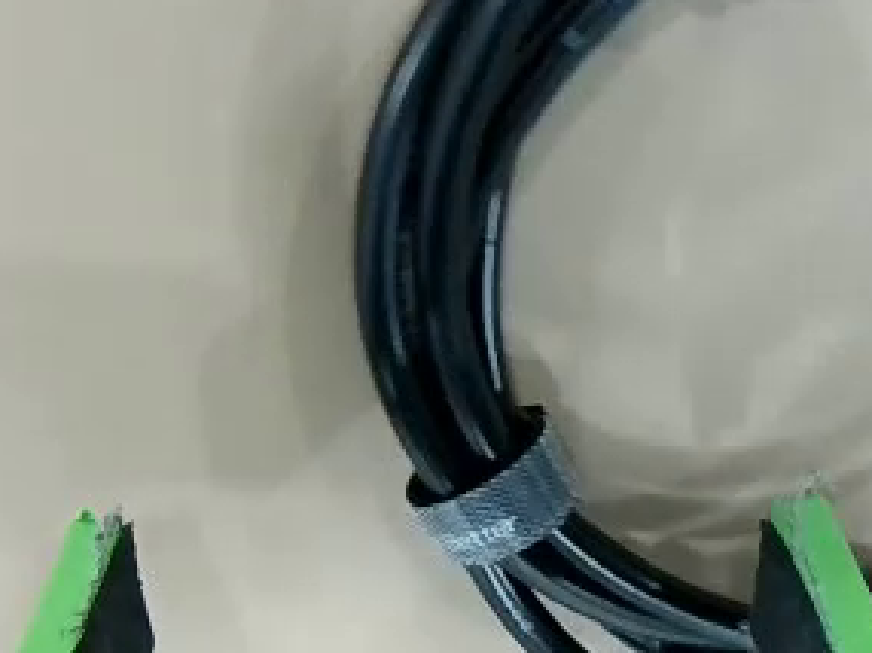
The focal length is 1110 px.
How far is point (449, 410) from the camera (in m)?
0.145
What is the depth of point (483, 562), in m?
0.149
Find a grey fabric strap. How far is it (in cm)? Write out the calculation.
Location: (492, 523)
Opposite edges: (430, 533), (569, 469)
Size in the image = sqrt((569 - 430)**2 + (533 - 469)**2) = 153 px
True size ~ 2.1 cm
Distance from the camera = focal length * true size / size in the image = 1110 * 2.1 / 153 = 15.2 cm
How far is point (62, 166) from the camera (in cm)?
14.0
